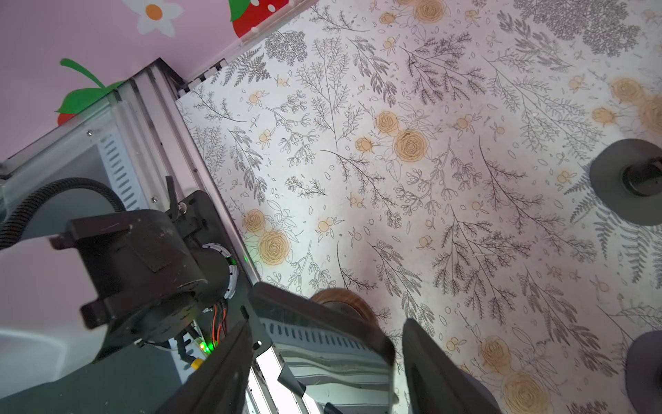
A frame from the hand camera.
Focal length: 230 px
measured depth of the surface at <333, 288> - 27 centimetres
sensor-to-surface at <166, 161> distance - 33 centimetres
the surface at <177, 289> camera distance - 16 centimetres
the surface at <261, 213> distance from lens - 29 centimetres
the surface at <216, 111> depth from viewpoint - 33 centimetres
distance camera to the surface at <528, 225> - 25 centimetres
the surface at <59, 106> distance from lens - 34 centimetres
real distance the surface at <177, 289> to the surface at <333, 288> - 16 centimetres
